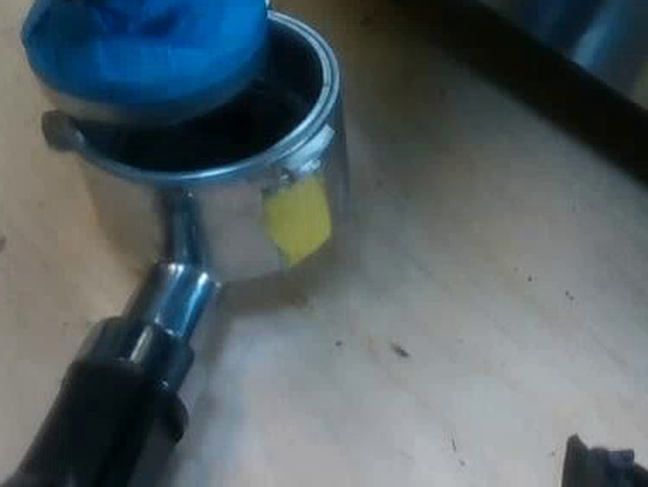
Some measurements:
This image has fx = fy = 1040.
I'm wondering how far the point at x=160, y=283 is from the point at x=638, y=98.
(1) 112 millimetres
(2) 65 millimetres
(1)
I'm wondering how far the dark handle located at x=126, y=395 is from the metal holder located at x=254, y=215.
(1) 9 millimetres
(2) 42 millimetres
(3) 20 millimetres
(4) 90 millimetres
(2)
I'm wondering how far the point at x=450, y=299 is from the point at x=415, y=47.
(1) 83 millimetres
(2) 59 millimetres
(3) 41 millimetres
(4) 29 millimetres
(1)
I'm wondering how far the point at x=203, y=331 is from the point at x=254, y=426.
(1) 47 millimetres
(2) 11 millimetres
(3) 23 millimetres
(3)
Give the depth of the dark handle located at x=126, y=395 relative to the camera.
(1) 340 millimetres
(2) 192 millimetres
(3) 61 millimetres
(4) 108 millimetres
(2)
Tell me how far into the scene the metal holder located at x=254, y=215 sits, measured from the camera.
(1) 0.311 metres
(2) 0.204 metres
(2)
